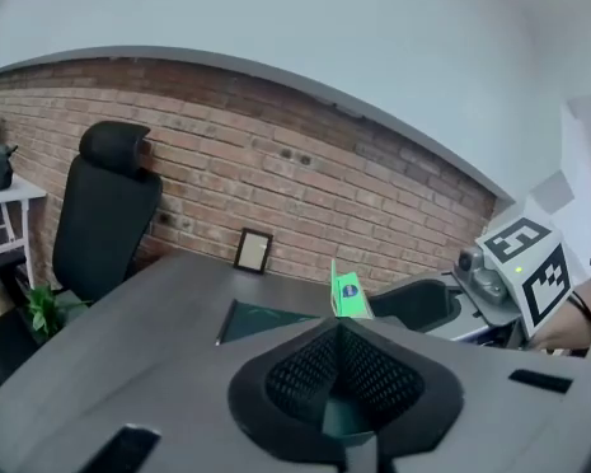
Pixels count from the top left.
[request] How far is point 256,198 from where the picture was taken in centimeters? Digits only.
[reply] 71.9
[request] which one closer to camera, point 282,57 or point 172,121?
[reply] point 282,57
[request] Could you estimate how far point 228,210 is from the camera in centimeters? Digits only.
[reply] 72.9
